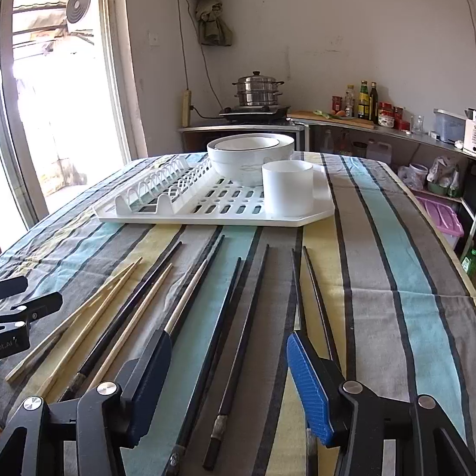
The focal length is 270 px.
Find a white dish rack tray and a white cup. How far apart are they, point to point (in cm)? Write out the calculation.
White dish rack tray: pixel (179, 191), depth ≈ 40.9 cm
White cup: pixel (287, 180), depth ≈ 30.1 cm
Difference in the image plane ≈ 14.9 cm
Depth difference = 40.9 - 30.1 = 10.8 cm
Total distance = √(difference in the image plane² + depth difference²) = √(14.9² + 10.8²) = 18.4 cm
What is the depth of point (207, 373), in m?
0.180
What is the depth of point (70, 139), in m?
1.909
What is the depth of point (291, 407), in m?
0.154
